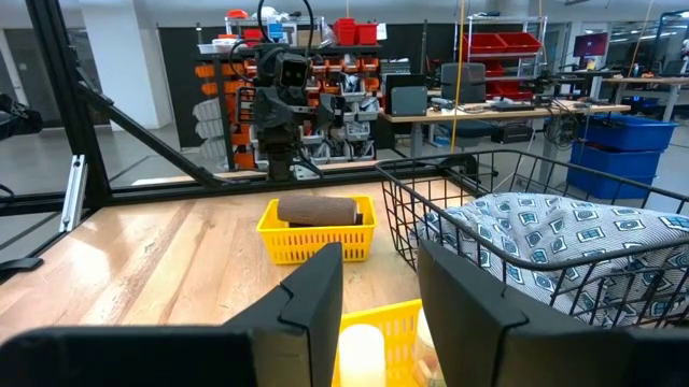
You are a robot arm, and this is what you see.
Where along the depth axis is the spot at x=505, y=32, counting from the camera?
4.2 metres
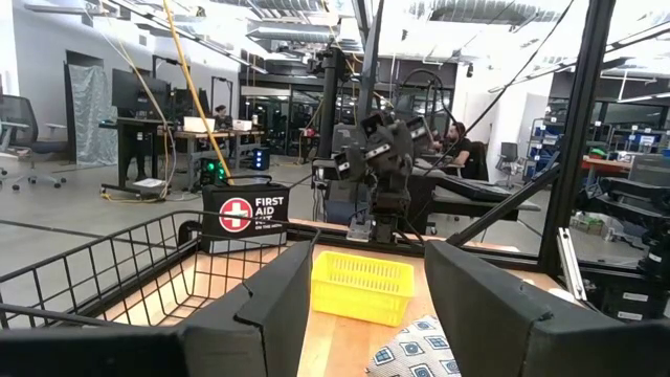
Where along the depth axis is the spot at x=49, y=28, counting from the camera?
4.1 metres
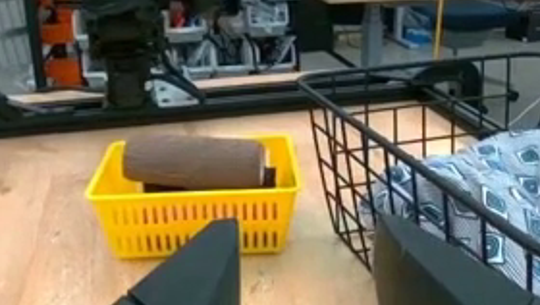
Where along the depth axis is the spot at x=359, y=259, counting from the camera?
0.5 metres
